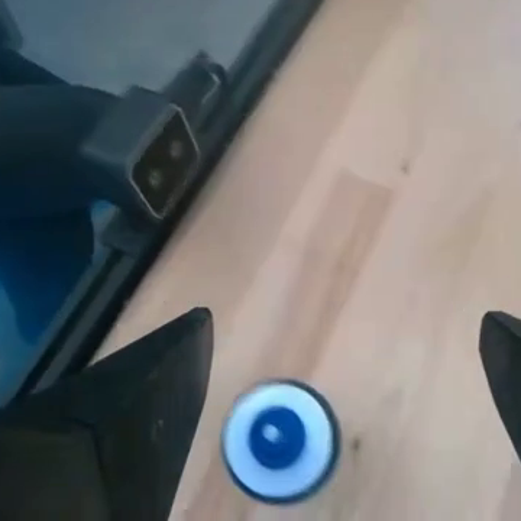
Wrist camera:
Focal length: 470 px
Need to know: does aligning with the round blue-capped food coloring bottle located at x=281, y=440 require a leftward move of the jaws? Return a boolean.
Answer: True
